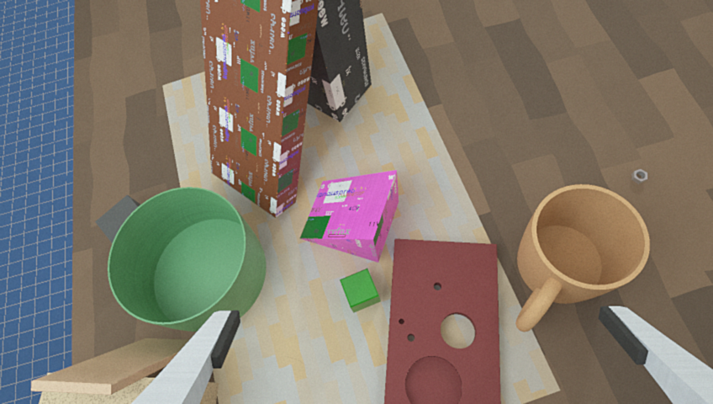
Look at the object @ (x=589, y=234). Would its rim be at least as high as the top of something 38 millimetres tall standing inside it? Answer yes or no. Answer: yes
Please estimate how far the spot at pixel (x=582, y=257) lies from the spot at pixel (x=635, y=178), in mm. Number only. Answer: 83
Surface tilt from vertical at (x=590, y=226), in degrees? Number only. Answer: 5
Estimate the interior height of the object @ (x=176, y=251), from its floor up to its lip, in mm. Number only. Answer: 57
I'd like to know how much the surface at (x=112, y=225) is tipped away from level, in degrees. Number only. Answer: 0
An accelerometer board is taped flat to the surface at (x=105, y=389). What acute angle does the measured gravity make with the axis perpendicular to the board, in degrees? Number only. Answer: 17
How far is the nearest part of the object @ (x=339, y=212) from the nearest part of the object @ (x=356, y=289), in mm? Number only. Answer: 12
